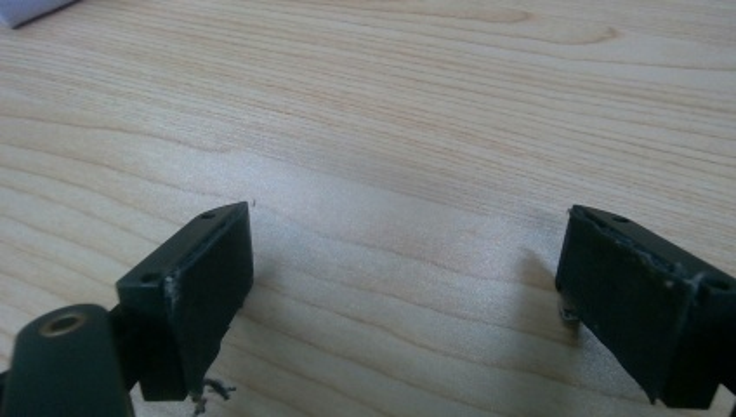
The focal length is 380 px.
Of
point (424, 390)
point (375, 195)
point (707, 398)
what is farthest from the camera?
point (375, 195)

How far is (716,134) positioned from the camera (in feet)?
0.406

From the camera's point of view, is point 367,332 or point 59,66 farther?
point 59,66

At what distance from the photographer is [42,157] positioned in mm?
120

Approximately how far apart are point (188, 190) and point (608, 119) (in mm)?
139

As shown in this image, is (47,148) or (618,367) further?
(47,148)

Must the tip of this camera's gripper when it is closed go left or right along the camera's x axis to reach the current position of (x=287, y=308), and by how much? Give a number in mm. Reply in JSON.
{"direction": "left", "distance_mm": 30}

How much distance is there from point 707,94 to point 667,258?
0.360 ft

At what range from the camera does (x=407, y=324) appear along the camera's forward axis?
0.095 meters

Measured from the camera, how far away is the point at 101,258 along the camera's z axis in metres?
0.104

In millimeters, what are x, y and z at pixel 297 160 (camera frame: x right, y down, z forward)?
(-22, -15, 119)

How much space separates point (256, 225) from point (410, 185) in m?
0.047

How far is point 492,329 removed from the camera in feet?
0.311

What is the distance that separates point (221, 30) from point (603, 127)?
0.145m

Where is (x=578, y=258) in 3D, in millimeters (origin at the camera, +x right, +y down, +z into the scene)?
(46, 11, 81)

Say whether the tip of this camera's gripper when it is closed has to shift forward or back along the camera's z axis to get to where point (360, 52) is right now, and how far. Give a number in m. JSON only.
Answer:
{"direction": "forward", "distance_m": 0.030}

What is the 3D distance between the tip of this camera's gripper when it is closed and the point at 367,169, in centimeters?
2.1

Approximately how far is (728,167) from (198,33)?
0.625 feet

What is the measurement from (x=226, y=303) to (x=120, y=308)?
0.020 metres

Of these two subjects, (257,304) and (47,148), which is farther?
(47,148)

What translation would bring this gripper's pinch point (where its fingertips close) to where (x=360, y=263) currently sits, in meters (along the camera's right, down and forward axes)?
(-0.011, 0.008, -0.009)

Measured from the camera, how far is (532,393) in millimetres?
88

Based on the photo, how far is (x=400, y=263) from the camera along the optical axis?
103 mm

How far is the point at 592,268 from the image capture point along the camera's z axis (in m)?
0.077

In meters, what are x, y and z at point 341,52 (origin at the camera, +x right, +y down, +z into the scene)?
(-0.010, -0.059, 0.142)

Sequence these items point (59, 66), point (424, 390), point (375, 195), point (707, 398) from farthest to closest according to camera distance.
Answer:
point (59, 66)
point (375, 195)
point (424, 390)
point (707, 398)

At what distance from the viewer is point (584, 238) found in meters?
0.079
